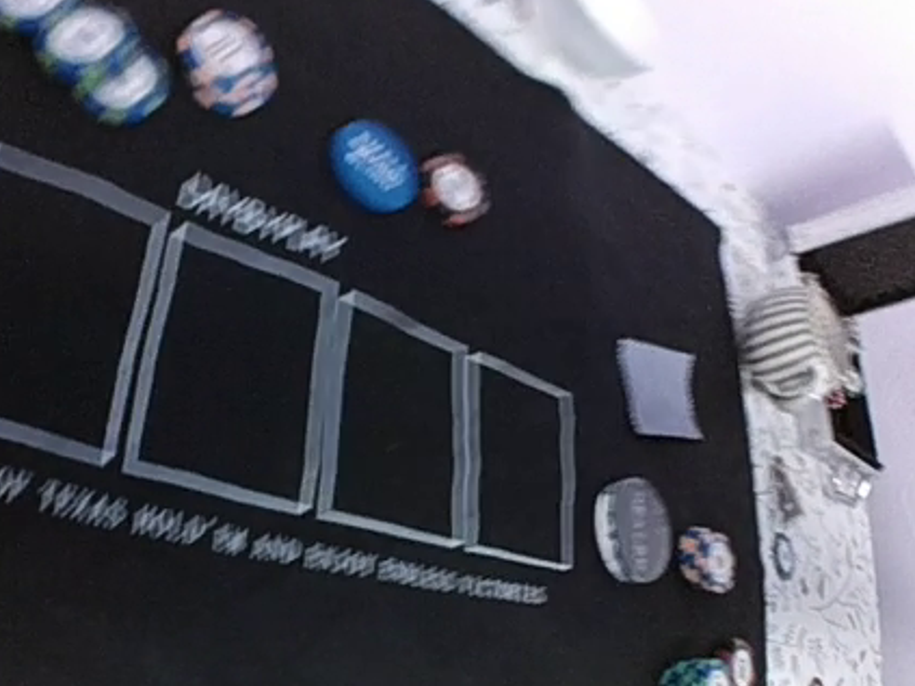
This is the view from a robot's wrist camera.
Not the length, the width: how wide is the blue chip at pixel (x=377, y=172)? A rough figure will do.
Roughly 5 centimeters.

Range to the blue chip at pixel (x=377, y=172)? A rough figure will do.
Roughly 34 centimeters.

